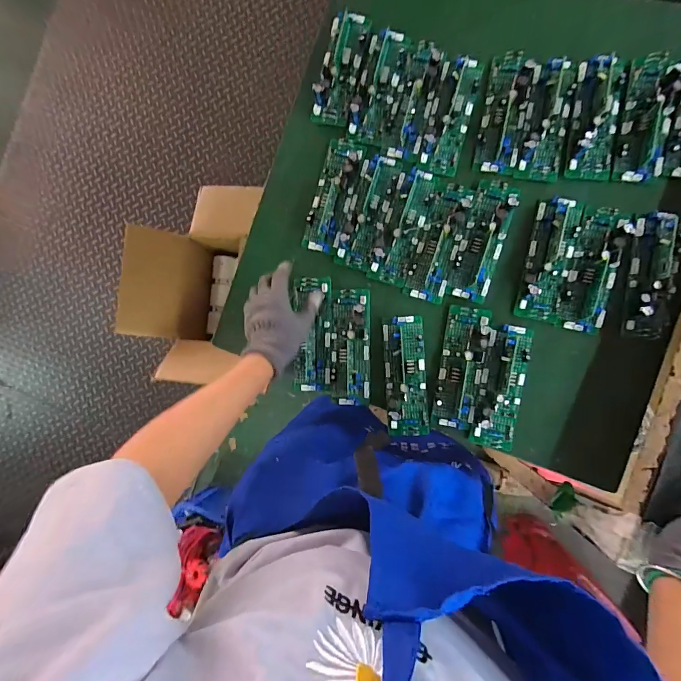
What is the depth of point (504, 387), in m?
0.53
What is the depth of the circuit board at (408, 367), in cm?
56.6
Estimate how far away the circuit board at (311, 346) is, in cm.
58.7
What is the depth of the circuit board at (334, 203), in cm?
59.1
